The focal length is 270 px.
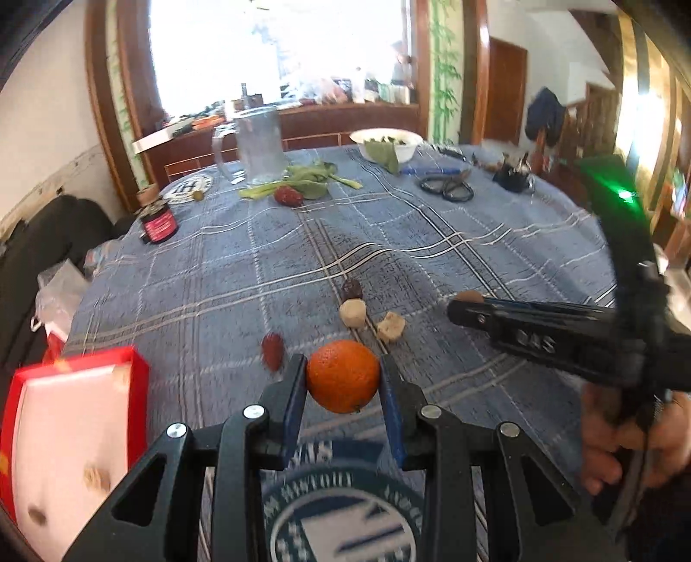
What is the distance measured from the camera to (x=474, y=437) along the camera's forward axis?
0.067m

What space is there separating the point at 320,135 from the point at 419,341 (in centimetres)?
88.7

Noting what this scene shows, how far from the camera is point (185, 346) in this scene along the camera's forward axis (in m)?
0.209

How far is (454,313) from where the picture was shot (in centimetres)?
18.3

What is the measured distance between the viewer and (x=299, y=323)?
22.5 cm

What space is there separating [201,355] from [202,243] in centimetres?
18.4

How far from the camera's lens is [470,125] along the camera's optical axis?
0.860m

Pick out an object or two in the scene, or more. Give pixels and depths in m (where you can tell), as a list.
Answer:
- red box (64, 428)
- red date (273, 349): 0.194 m
- blue checked tablecloth (431, 268): 0.251 m
- dark date (352, 289): 0.232 m

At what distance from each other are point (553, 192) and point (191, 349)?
651mm

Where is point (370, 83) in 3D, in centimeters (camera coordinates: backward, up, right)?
(-76.8, 78.3, 10.4)

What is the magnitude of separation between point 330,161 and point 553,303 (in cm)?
48.9

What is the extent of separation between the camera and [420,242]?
298 millimetres

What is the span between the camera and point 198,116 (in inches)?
34.02

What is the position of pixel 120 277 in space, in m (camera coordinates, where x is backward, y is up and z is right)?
(-0.281, 0.022, -0.316)

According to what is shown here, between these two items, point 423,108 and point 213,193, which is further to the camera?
point 423,108

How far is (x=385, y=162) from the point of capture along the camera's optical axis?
0.450 meters

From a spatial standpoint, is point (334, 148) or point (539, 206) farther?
point (334, 148)

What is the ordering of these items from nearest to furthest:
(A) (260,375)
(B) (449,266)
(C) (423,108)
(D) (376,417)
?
(D) (376,417), (A) (260,375), (B) (449,266), (C) (423,108)
